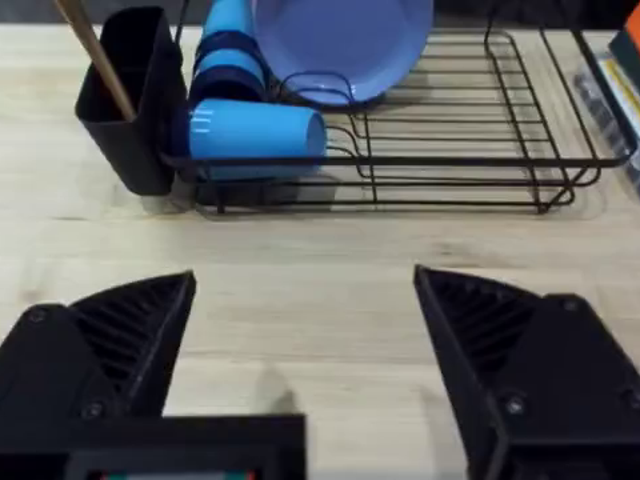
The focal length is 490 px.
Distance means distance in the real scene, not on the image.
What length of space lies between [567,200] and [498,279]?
4.89 inches

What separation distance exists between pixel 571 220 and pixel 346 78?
0.27 m

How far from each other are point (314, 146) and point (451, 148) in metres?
0.19

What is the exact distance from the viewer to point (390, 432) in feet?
1.23

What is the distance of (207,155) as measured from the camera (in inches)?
16.07

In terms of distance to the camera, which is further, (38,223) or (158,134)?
(38,223)

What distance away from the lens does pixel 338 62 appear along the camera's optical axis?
52.1 cm

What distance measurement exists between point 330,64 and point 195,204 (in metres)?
0.21

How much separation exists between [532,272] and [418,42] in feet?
0.85

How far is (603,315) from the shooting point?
0.43 meters

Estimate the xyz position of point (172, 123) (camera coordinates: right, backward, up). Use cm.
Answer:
(-12.8, -41.5, 10.1)

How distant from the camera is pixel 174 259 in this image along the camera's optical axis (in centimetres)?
44.7

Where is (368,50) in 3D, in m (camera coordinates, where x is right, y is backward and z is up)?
(0.051, -0.515, 0.201)

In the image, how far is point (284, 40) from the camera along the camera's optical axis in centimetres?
50.1

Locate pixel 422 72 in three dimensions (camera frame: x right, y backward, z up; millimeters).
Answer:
(123, -595, 203)

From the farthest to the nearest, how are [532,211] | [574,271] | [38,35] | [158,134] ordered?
[38,35] > [532,211] > [574,271] > [158,134]

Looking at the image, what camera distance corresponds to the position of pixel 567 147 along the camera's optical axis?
1.755 ft

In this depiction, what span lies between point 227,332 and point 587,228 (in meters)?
0.35

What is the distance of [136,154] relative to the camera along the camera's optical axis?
0.39m

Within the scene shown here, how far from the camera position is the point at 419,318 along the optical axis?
1.389 ft

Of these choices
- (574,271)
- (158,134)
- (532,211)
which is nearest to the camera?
(158,134)

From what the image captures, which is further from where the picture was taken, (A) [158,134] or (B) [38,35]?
(B) [38,35]
